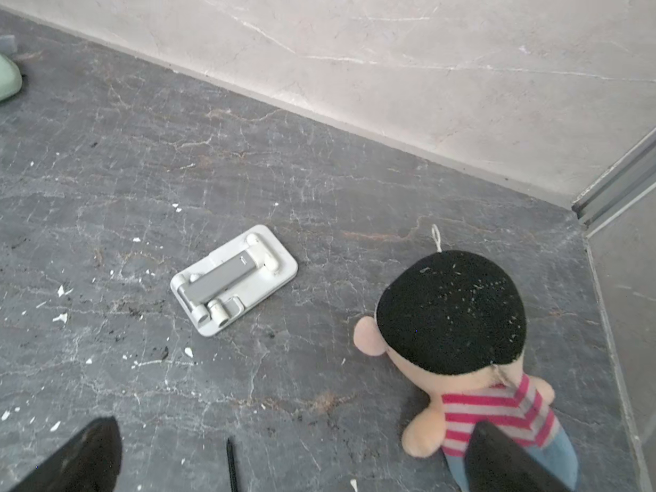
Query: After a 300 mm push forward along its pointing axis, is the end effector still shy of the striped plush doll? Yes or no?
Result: no
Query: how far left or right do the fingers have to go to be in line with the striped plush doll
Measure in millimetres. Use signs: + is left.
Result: -114
